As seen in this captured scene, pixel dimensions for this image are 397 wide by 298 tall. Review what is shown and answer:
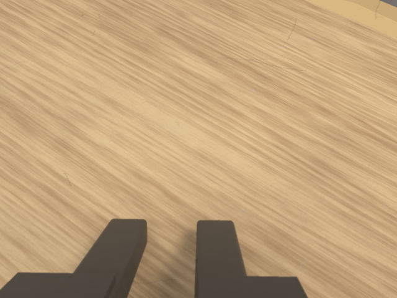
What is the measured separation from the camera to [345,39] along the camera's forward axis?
7.34 inches

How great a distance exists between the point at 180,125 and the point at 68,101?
54mm

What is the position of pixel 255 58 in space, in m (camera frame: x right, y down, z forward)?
(0.030, -0.048, 0.174)

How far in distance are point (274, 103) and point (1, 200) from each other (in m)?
0.126

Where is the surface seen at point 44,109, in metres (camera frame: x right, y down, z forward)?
(-0.070, -0.018, 0.148)

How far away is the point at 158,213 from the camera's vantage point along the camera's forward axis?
0.418 ft

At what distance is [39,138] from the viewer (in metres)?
0.141

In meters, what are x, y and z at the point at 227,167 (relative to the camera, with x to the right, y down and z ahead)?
(0.013, 0.008, 0.140)

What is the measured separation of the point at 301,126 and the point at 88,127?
0.098 metres

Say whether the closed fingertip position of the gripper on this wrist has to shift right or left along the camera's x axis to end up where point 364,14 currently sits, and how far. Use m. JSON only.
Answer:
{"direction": "right", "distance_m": 0.113}

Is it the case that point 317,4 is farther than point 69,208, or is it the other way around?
point 317,4

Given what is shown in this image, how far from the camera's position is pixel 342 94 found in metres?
0.165

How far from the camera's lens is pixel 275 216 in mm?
130

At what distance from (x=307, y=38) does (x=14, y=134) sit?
15.8 cm

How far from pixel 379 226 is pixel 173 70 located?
0.383ft

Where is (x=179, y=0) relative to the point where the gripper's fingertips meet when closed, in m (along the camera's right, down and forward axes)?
(-0.002, -0.119, 0.074)

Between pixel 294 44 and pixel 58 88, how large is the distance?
127 millimetres

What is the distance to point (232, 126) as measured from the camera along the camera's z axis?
0.495 ft

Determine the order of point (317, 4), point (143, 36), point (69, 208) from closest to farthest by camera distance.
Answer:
point (69, 208) < point (143, 36) < point (317, 4)

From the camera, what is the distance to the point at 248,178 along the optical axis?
0.452ft

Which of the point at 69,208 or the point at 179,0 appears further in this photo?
the point at 179,0

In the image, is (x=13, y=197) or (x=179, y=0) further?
(x=179, y=0)

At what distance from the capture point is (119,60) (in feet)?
0.547

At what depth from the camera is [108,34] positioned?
0.176m

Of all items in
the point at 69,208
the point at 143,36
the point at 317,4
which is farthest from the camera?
the point at 317,4

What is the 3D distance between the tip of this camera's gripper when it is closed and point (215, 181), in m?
0.029
